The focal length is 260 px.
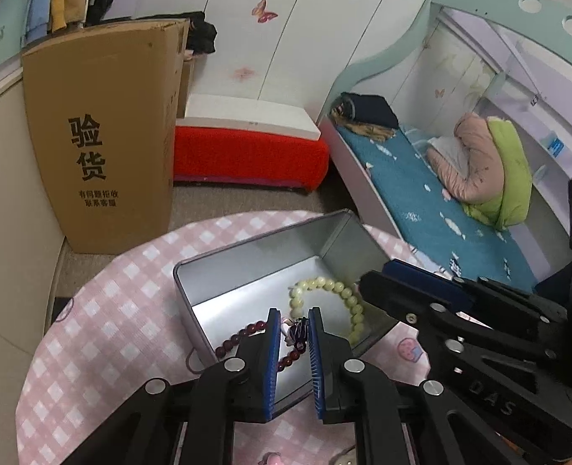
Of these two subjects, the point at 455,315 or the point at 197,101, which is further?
the point at 197,101

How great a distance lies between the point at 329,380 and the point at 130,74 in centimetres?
67.7

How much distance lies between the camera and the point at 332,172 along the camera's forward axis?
1599 millimetres

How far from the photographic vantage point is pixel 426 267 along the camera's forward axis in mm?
298

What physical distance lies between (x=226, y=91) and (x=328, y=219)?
1300 millimetres

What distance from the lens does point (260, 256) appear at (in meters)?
0.181

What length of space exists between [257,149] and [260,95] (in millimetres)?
398

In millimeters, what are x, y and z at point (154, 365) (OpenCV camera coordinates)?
(-94, 91, 147)

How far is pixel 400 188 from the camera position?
102.1 centimetres

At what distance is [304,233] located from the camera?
19.4 cm

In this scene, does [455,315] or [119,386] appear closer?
[455,315]

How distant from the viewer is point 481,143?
105.7 centimetres

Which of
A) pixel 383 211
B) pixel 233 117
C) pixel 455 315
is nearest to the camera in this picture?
pixel 455 315

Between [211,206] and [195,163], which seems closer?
[195,163]

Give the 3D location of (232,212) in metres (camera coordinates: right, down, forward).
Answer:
(-0.261, -0.099, 1.234)

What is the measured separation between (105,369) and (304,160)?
121.5 cm

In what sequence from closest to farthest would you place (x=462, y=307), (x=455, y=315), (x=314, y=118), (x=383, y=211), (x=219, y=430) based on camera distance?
1. (x=219, y=430)
2. (x=455, y=315)
3. (x=462, y=307)
4. (x=383, y=211)
5. (x=314, y=118)

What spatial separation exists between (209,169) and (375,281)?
114.1cm

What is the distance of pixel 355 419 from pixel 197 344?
0.371 feet

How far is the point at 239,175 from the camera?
122.9cm

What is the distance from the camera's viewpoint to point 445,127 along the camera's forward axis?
158.5 cm

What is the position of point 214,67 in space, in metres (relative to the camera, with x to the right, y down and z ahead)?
(-0.366, -0.840, 1.082)

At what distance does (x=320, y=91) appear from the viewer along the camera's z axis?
131.3 centimetres
